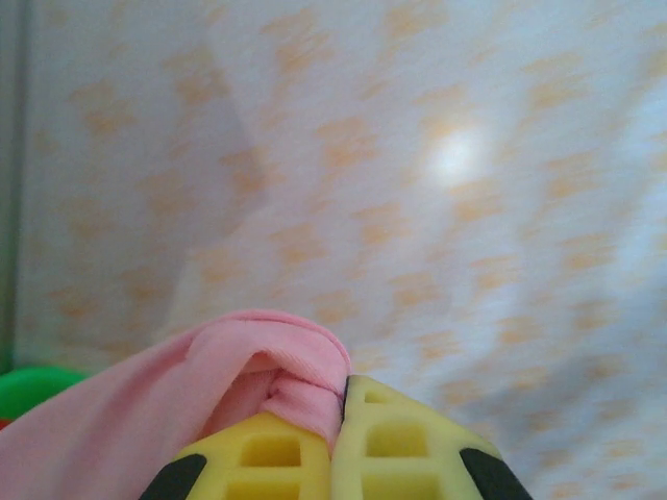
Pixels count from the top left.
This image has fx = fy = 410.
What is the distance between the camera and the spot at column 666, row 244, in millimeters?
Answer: 433 millimeters, roughly.
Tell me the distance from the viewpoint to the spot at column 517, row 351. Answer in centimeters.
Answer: Close to 51.3 centimeters.
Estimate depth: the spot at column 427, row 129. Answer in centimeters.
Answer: 37.7 centimeters or so.
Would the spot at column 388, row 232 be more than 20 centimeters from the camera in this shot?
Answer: Yes.
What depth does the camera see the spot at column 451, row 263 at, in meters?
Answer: 0.449 meters, roughly.
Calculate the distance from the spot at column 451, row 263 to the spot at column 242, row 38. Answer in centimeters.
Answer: 30.2 centimeters or so.
